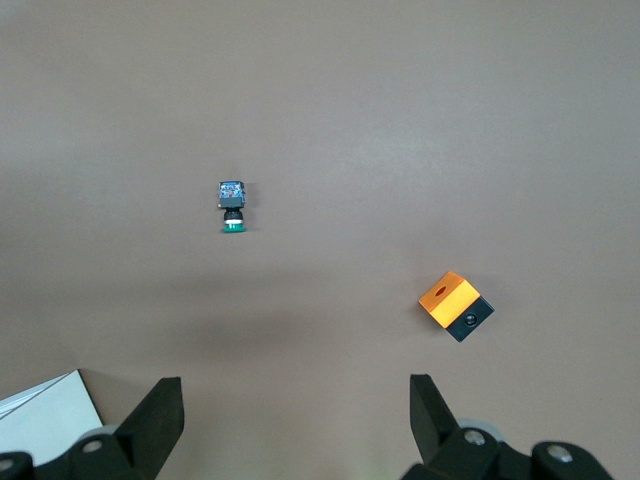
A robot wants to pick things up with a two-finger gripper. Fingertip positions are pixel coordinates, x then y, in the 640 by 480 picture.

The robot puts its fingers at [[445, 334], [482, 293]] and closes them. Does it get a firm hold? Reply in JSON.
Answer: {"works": true}

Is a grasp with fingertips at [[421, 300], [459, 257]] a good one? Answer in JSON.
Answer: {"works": false, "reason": "slips"}

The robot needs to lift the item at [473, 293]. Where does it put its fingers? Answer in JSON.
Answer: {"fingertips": [[435, 325], [476, 286]]}

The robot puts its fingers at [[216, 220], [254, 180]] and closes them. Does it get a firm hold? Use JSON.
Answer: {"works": true}

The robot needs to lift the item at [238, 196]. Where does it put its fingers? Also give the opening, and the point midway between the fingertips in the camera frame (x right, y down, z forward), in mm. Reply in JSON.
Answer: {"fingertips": [[217, 206], [252, 207]], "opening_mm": 57, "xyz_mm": [-140, -55, 621]}

